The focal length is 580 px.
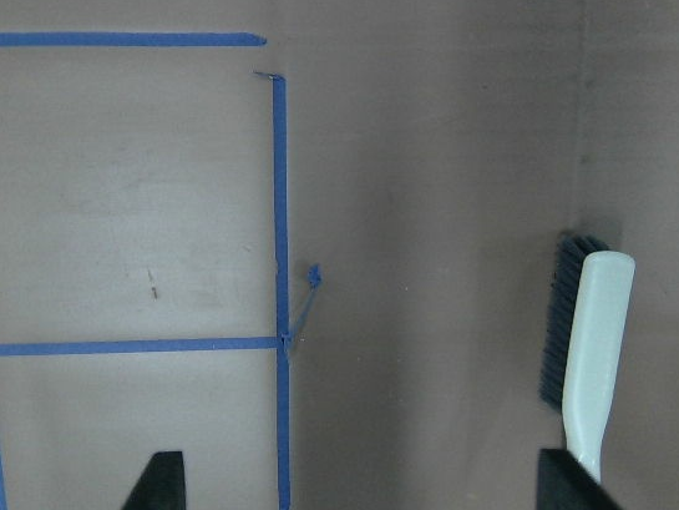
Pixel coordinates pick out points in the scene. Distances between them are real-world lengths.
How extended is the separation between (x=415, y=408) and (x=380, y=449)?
0.047 m

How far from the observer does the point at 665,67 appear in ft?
1.534

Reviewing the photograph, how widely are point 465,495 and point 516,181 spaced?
0.277 m

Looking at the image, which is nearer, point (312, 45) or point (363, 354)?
point (312, 45)

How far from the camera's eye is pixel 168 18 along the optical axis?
428 mm

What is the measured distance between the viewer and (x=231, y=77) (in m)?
0.439

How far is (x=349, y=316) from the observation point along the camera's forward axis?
47.8 cm

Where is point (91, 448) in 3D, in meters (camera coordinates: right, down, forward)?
(-0.208, 0.162, 0.477)

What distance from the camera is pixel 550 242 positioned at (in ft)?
1.587

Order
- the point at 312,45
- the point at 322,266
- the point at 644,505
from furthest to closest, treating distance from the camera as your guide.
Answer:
the point at 644,505 > the point at 322,266 > the point at 312,45

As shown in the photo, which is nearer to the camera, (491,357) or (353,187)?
(353,187)

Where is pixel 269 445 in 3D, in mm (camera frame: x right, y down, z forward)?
(-60, 163, 491)

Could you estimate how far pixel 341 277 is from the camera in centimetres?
47.3

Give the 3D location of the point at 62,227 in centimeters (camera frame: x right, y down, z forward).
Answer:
(-21.7, -2.1, 44.6)

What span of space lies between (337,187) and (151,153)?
147mm

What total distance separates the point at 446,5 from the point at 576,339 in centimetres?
27.3

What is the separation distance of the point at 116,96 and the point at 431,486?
416 millimetres

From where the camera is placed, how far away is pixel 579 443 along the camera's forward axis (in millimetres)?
457

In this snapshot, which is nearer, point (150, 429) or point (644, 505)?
point (150, 429)

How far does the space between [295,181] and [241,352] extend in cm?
14.8

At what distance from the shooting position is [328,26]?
1.441 ft

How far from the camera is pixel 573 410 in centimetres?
45.2

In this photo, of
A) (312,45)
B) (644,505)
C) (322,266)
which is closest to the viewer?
(312,45)
